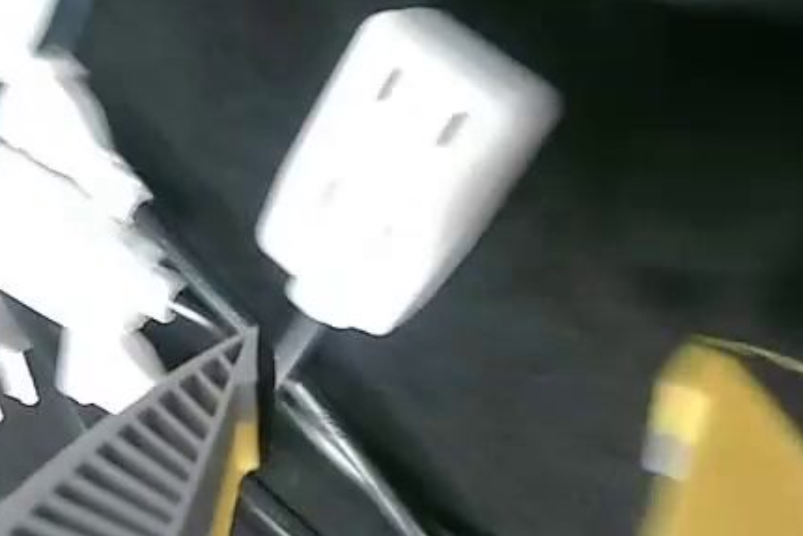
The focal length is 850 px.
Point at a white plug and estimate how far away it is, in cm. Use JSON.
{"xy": [426, 126], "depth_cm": 12.9}
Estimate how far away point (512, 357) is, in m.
0.158
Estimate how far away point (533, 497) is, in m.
0.163
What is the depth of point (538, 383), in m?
0.156
